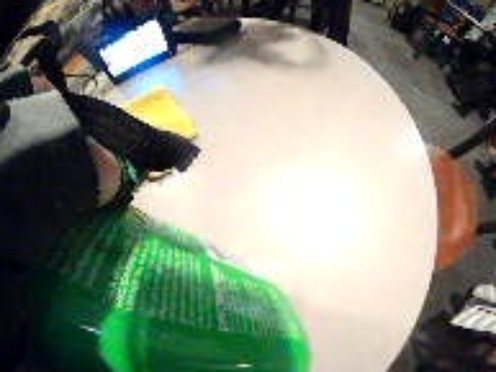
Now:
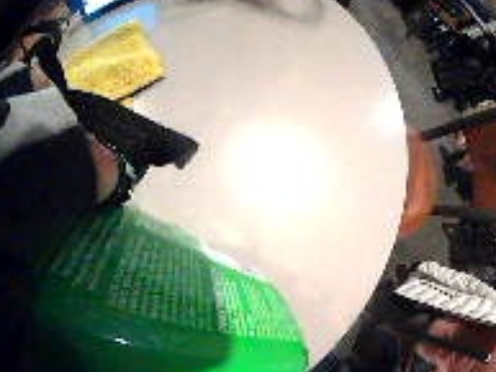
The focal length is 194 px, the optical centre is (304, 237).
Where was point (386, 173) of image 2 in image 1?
[416, 195]
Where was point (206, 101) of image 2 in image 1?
[238, 152]
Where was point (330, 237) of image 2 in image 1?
[366, 266]
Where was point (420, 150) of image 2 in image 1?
[453, 168]
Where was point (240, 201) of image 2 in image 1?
[275, 238]
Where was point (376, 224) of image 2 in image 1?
[413, 248]
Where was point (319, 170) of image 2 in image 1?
[348, 202]
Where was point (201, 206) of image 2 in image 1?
[240, 244]
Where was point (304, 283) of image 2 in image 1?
[343, 315]
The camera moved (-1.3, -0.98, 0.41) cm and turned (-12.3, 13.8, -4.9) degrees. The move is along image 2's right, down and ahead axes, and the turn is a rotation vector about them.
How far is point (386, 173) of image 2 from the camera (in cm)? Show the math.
In image 1: (416, 195)
Lens distortion: too large to triangulate
Depth ~ 23.5 cm
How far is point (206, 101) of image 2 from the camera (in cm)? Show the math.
In image 1: (238, 152)
Lens distortion: too large to triangulate
Depth ~ 14.9 cm
